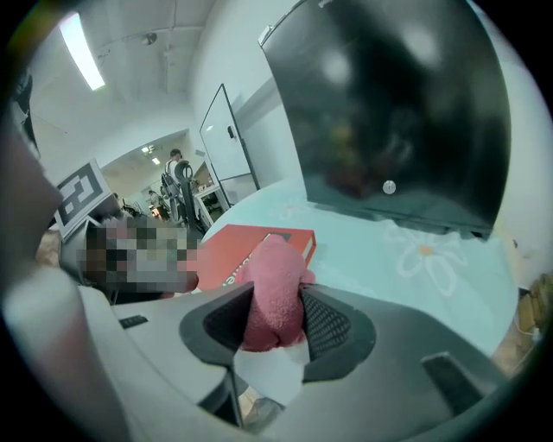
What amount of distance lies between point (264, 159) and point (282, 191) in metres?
0.936

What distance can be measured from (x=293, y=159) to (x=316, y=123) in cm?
94.3

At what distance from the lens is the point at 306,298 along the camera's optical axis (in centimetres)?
8.6

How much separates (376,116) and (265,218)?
0.357 m

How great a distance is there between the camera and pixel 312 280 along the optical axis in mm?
111

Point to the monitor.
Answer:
(390, 113)

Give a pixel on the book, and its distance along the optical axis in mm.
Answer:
[238, 251], 227 mm

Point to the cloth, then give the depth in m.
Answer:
(275, 290), 0.090 m

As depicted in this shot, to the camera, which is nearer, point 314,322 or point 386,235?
point 314,322

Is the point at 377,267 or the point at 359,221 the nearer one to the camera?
the point at 377,267

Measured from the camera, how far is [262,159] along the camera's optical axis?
1395 millimetres

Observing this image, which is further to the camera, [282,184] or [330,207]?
[282,184]

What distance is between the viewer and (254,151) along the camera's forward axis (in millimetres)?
1411

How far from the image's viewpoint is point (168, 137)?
200.7cm

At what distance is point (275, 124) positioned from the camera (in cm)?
101.7

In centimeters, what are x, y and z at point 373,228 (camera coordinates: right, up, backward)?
(18.5, -1.9, -21.8)

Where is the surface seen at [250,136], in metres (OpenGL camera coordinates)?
(-0.312, 0.927, -1.324)

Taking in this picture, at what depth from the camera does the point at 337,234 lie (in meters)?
0.242

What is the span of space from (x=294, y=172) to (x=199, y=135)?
7.777ft

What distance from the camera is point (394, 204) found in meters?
0.180
